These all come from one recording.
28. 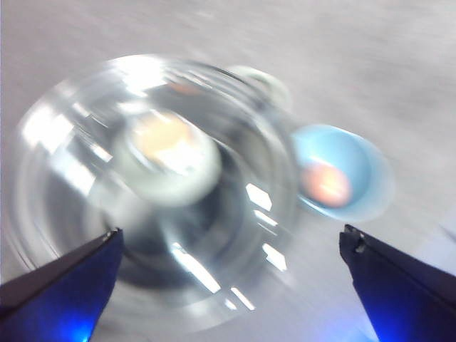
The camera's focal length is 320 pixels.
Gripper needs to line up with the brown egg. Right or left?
Right.
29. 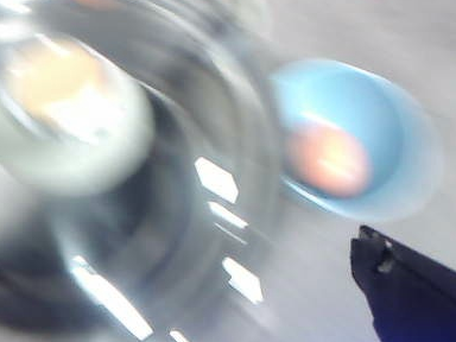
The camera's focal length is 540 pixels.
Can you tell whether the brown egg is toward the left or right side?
Right.
